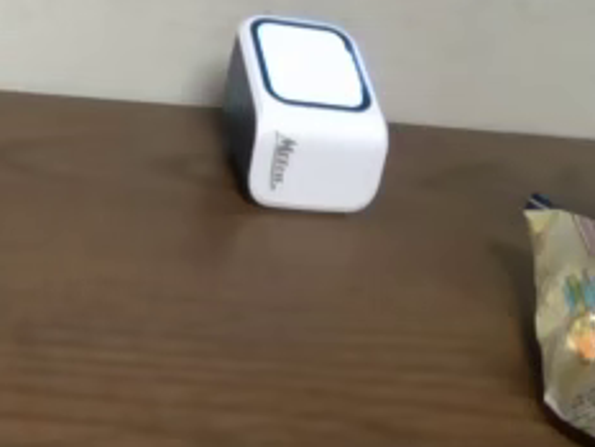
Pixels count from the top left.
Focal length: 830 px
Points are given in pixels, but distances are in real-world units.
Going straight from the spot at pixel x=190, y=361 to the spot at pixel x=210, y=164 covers 209 mm.
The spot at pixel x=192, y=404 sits 358 mm from the camera.
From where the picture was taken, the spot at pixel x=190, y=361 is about 384 mm away.
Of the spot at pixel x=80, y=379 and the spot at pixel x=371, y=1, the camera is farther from the spot at pixel x=371, y=1.
